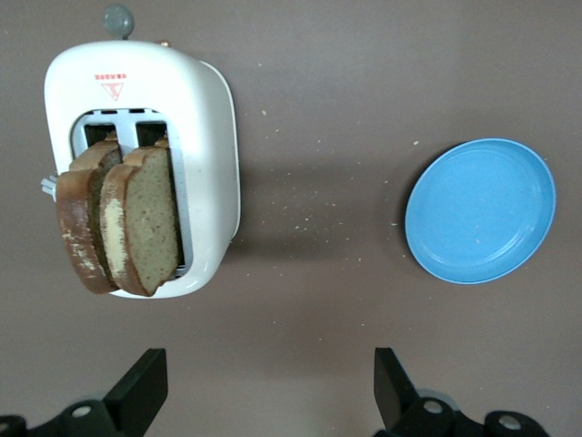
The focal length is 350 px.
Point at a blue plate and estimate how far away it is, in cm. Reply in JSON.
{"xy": [482, 207], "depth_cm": 47.5}
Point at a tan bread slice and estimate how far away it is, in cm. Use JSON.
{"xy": [138, 204], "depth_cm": 24.7}
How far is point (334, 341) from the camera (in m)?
0.54
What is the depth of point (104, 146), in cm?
27.8
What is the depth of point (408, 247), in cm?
49.5
